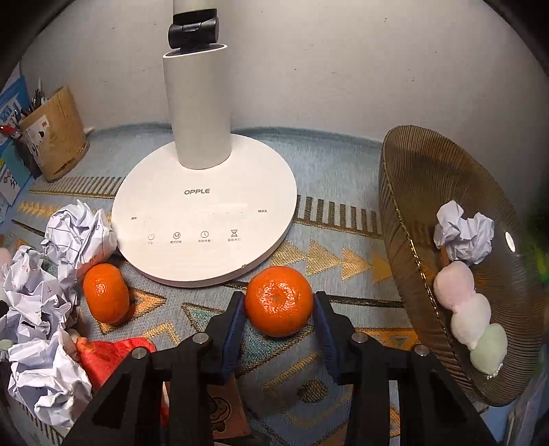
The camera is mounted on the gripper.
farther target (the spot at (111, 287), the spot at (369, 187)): the spot at (369, 187)
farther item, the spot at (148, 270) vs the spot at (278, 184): the spot at (278, 184)
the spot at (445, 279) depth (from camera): 0.136 meters
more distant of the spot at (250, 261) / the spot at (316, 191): the spot at (316, 191)
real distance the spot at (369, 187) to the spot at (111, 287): 0.234 meters
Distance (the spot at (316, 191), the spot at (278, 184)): 0.042 meters
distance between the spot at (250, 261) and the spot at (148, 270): 0.068 meters
